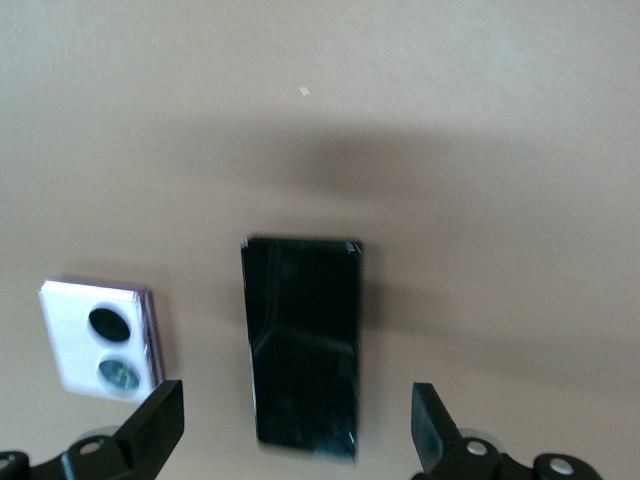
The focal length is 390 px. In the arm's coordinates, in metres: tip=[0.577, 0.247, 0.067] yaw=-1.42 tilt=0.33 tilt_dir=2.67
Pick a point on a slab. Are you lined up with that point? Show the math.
Slab: pixel (302, 345)
Where the gripper would land: (325, 316)
Error right in the picture ≈ -0.014 m
Error up in the picture ≈ -0.020 m
Picture right, in the arm's axes = (cos(yaw), sin(yaw)) = (cos(-1.42), sin(-1.42)) = (0.150, -0.989)
Picture up, in the arm's axes = (-sin(yaw), cos(yaw)) = (0.989, 0.150)
Move = error right × picture right + error up × picture up = -0.014 × (0.150, -0.989) + (-0.020) × (0.989, 0.150) = (-0.022, 0.011) m
Target = tip + move = (0.577, 0.247) + (-0.022, 0.011) = (0.555, 0.258) m
Distance to move = √((-0.022)² + 0.011²) = 0.025 m
Lined up (within 0.02 m)? 0.025 ≥ 0.02, so no
